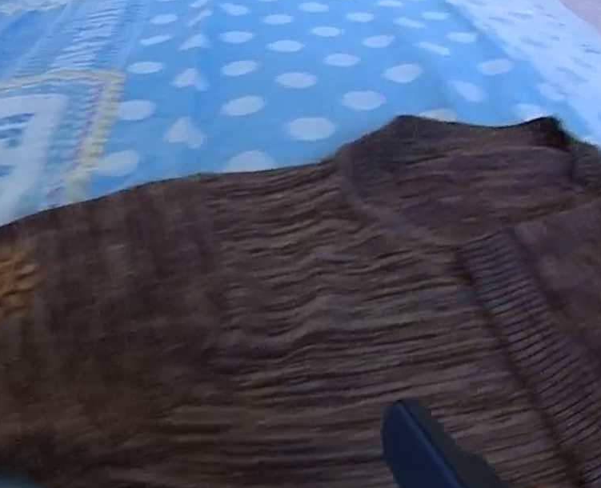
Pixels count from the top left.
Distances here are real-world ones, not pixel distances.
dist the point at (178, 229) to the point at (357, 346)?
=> approximately 110mm
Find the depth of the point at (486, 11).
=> approximately 517mm
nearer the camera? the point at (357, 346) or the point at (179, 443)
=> the point at (179, 443)
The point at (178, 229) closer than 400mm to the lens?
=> yes
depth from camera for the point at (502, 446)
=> approximately 164mm
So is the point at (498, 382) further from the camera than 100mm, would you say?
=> yes
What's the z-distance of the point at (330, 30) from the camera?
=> approximately 461mm
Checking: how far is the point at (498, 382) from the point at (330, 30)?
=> approximately 388mm
